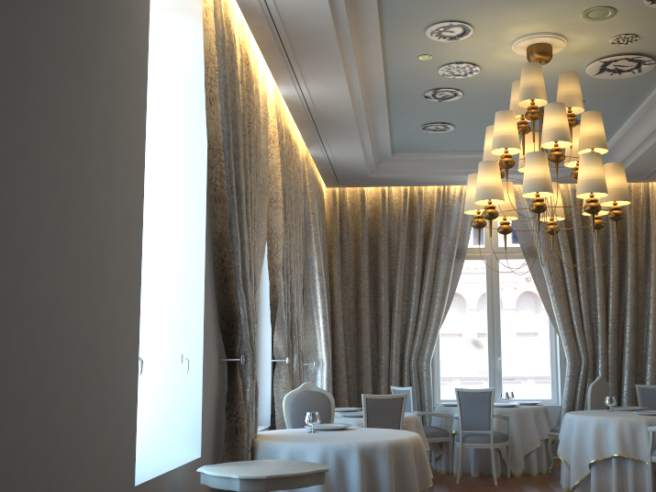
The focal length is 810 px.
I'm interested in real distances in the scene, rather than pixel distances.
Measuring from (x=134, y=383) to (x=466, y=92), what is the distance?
563 centimetres

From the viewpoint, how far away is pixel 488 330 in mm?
12294

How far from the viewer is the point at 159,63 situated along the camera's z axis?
20.2 feet

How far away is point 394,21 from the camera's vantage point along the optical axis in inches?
276

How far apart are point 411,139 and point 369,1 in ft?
14.1

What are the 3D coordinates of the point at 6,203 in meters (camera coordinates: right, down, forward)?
(-1.17, -0.16, 3.05)

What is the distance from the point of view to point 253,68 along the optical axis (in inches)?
291

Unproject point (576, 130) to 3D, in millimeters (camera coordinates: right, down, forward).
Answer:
(2305, -1068, 7445)

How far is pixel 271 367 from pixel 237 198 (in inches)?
112

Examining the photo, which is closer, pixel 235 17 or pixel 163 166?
pixel 163 166

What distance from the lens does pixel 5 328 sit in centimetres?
302

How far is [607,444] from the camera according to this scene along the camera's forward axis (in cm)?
834

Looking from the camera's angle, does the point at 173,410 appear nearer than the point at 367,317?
Yes

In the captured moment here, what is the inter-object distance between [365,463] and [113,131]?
10.3 feet

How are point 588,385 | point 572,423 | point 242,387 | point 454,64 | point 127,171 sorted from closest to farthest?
1. point 127,171
2. point 242,387
3. point 454,64
4. point 572,423
5. point 588,385

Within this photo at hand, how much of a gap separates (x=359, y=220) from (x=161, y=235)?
6.58 meters

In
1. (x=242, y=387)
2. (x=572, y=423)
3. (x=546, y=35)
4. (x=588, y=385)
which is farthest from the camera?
(x=588, y=385)

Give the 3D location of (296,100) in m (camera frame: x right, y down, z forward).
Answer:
(-0.31, -1.48, 8.32)

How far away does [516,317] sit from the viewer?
18600mm

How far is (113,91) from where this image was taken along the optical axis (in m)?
4.14

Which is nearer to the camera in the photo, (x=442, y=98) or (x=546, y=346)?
(x=442, y=98)

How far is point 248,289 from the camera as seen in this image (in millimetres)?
6293

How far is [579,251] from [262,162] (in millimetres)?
6120
